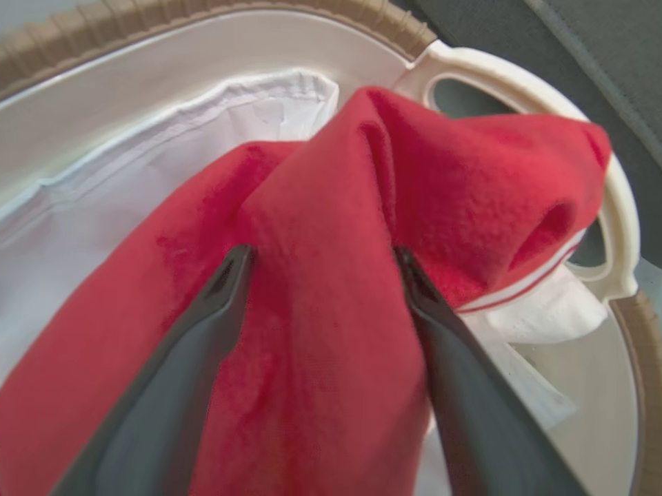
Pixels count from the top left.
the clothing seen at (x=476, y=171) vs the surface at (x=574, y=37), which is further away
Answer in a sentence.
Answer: The surface at (x=574, y=37) lies farther out.
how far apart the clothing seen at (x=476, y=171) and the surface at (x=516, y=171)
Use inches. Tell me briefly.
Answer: Straight line: 0.3 in.
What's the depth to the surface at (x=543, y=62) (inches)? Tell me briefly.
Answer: Roughly 9.1 in from the viewpoint.
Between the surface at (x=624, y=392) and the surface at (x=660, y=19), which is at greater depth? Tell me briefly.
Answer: The surface at (x=660, y=19), by depth.
